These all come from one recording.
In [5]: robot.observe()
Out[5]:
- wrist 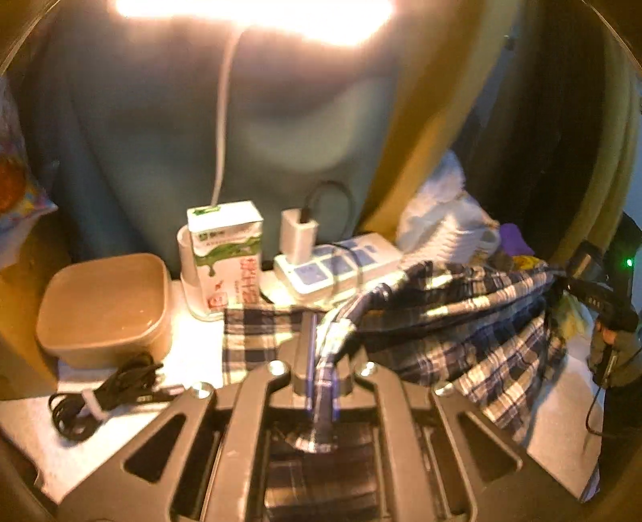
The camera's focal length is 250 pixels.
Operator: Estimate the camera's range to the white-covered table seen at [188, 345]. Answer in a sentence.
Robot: The z-distance from the camera to the white-covered table seen at [188, 345] is 8.8 in.
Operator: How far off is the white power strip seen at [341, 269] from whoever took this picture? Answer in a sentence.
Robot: The photo places the white power strip seen at [341, 269] at a depth of 12.8 in.
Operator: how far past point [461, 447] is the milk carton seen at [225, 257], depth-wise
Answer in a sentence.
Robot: How much farther the milk carton seen at [225, 257] is than point [461, 447] from the camera: 7.2 in.
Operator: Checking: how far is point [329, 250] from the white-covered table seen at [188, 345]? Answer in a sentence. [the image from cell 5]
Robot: The 3D distance between point [329, 250] and the white-covered table seen at [188, 345] comes to 8.8 in.
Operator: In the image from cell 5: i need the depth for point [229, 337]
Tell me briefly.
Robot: The distance from the camera to point [229, 337] is 9.2 in.
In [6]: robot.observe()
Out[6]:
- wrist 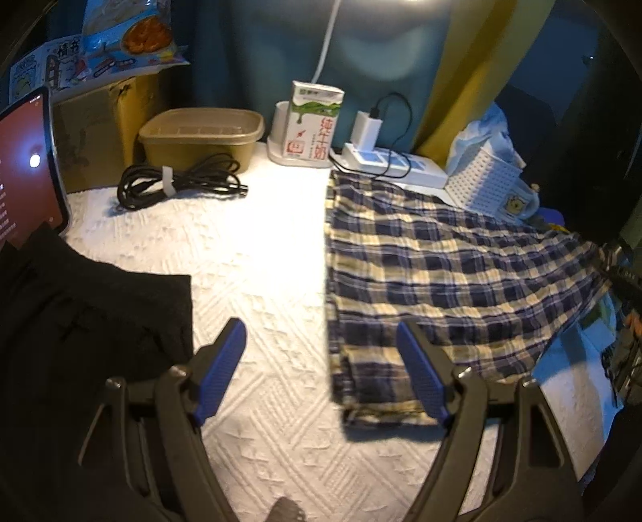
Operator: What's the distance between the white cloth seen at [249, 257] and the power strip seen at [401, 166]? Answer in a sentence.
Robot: distance from the white cloth seen at [249, 257] to the power strip seen at [401, 166] is roughly 11.0 in
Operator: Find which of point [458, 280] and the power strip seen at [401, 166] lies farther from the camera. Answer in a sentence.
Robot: Checking point [458, 280] against the power strip seen at [401, 166], the farther from the camera turns out to be the power strip seen at [401, 166].
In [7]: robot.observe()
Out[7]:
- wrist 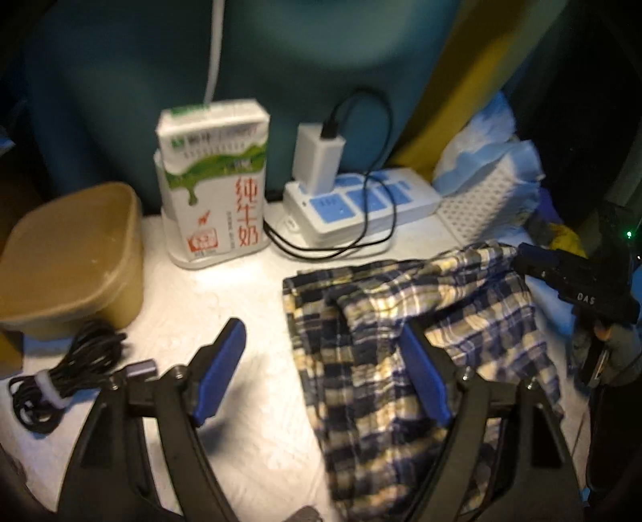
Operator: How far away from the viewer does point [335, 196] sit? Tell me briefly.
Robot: The photo places point [335, 196] at a depth of 9.4 in.
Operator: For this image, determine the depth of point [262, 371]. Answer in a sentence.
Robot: From the viewpoint of this photo, point [262, 371] is 6.3 in away.
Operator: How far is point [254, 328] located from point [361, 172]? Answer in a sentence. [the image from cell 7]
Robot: The vector from point [254, 328] to point [361, 172] has a length of 7.9 in.
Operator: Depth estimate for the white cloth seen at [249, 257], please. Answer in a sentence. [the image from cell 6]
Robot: From where the picture was taken, the white cloth seen at [249, 257] is about 8.5 in away.
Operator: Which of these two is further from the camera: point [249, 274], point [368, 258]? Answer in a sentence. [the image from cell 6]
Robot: Of point [249, 274] and point [368, 258], the one sitting further away is point [368, 258].
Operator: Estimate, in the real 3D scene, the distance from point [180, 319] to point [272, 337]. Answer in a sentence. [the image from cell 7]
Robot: A string stretched from point [180, 319] to point [272, 337] would measure 3.0 in.
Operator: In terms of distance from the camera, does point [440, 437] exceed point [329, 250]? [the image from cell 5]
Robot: nope
